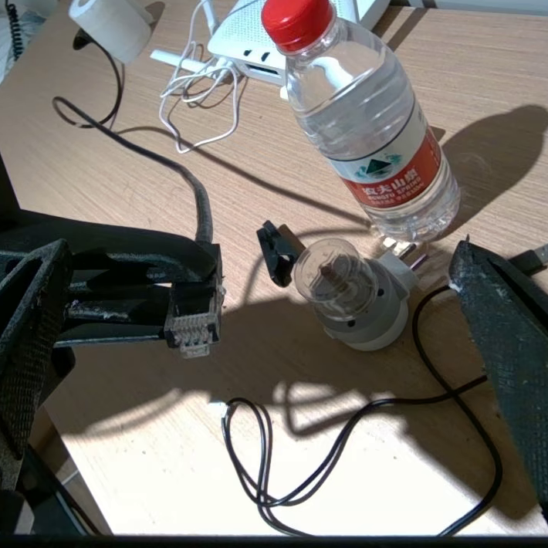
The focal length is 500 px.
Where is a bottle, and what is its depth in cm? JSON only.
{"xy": [349, 91], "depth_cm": 25.9}
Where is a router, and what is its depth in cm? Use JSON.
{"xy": [242, 43], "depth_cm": 55.9}
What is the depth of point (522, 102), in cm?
36.7
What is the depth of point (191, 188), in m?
0.553
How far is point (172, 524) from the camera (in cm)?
39.4
